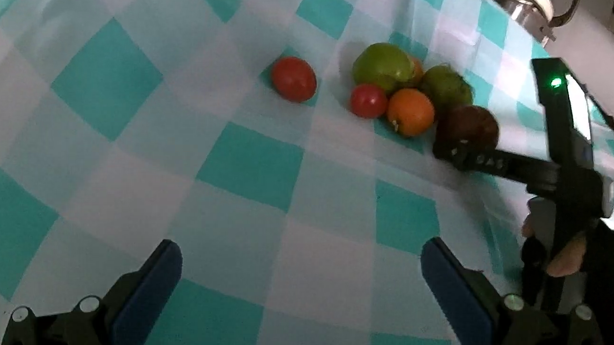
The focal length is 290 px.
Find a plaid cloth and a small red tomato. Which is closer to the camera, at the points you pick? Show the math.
Plaid cloth: pixel (110, 14), depth ≈ 12.8 cm
Small red tomato: pixel (368, 98), depth ≈ 24.7 cm
Depths: 12.8 < 24.7
Closer: plaid cloth
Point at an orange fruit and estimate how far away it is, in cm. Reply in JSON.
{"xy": [410, 113], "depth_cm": 24.3}
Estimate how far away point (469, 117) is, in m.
0.243
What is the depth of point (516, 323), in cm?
5.2
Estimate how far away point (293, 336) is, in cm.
11.6
